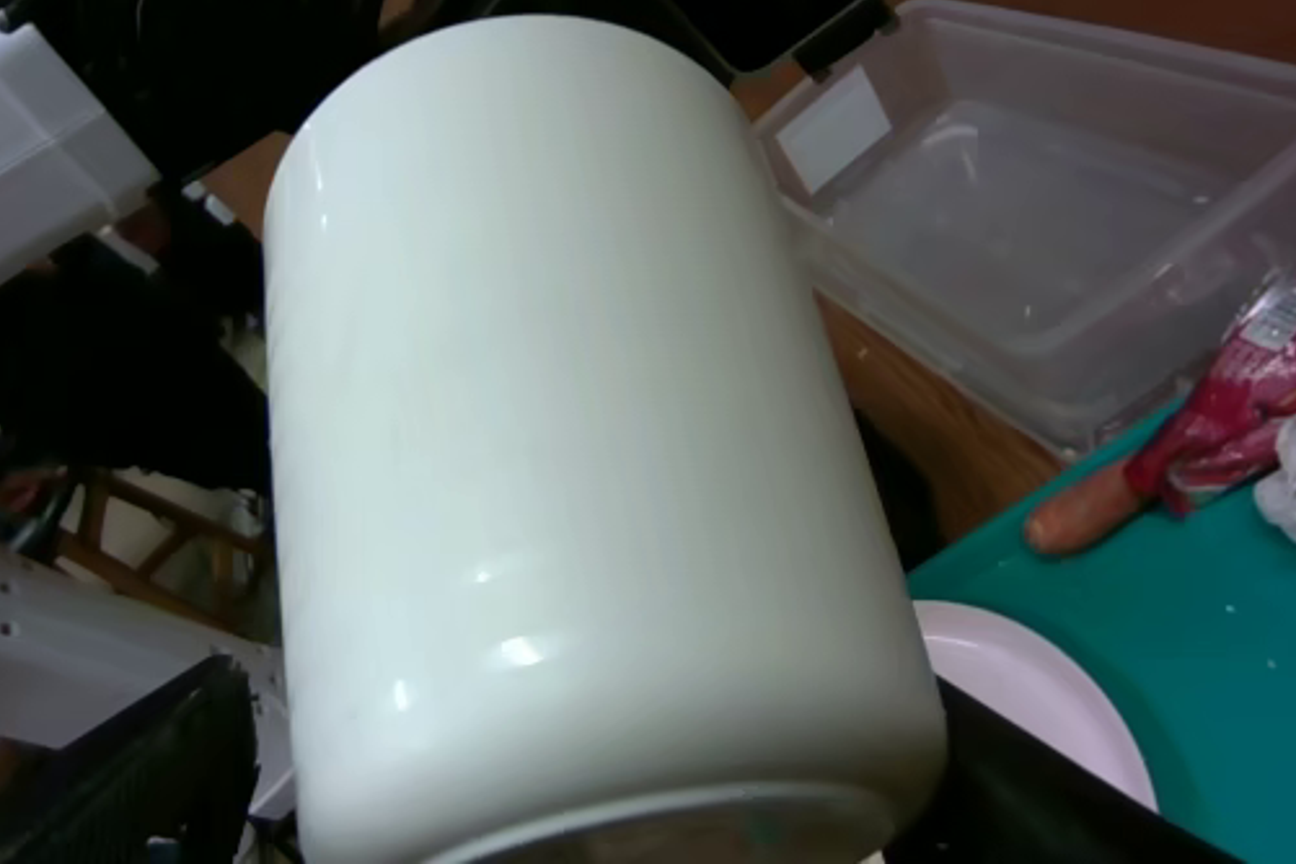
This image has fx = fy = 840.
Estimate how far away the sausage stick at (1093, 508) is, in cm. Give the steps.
True span: about 5.3 cm
Edge pixels: (1030, 545), (1131, 487)
Apparent span = sqrt((1131 - 1030)^2 + (545 - 487)^2) = 116 px
Depth = focal length * true span / apparent span = 840 * 5.3 / 116 = 38.4 cm
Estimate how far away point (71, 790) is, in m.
0.06
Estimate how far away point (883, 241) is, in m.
0.62
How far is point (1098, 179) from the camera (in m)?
0.54
